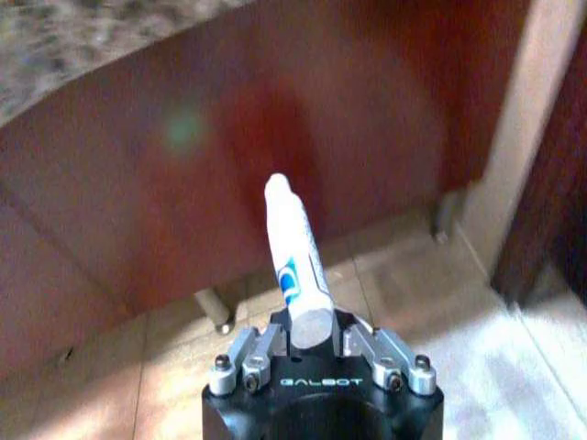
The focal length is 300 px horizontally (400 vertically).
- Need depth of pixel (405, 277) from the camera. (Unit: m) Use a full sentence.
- Pixel (405, 277) lies at roughly 0.776 meters from the camera.
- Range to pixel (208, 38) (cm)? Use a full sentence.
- Relative to the camera, pixel (208, 38) sits at a depth of 35.9 centimeters.
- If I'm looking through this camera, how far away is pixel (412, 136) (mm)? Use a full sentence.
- Relative to the camera, pixel (412, 136) sits at a depth of 522 millimeters.
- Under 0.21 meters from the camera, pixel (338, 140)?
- No.
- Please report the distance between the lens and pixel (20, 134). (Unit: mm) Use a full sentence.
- The distance between the lens and pixel (20, 134) is 375 millimeters.
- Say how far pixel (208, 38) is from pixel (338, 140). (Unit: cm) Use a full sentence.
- Between pixel (208, 38) and pixel (338, 140), the distance is 23.2 centimeters.
